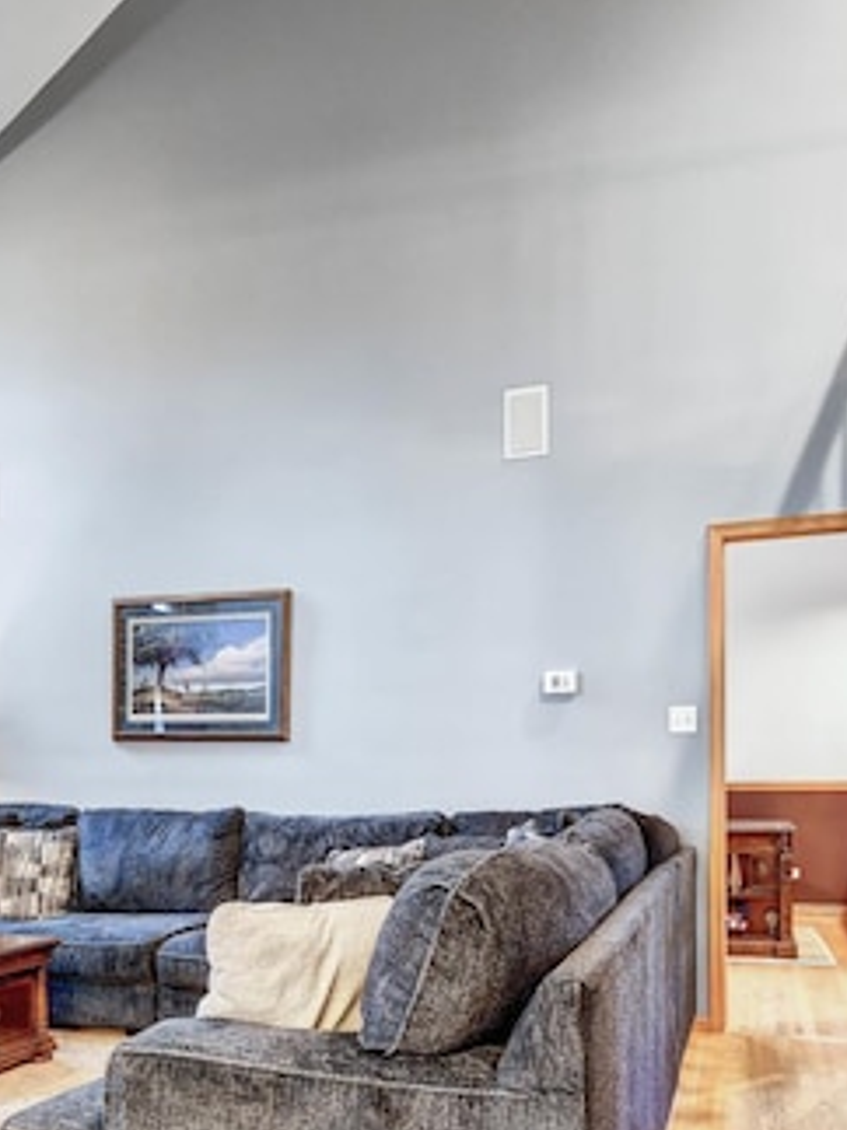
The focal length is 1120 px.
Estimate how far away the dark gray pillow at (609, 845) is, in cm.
291.2
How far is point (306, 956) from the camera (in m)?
1.950
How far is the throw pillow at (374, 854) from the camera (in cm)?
378.4
